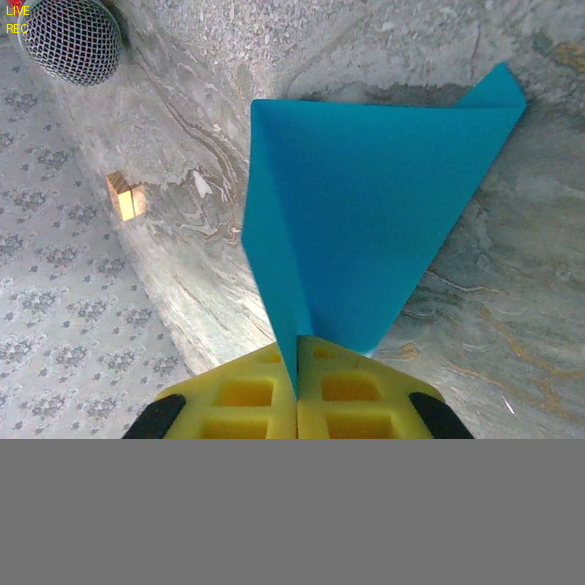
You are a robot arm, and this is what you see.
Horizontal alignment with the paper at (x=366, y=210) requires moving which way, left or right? right
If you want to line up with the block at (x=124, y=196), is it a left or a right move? left
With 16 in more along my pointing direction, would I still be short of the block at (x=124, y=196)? No.
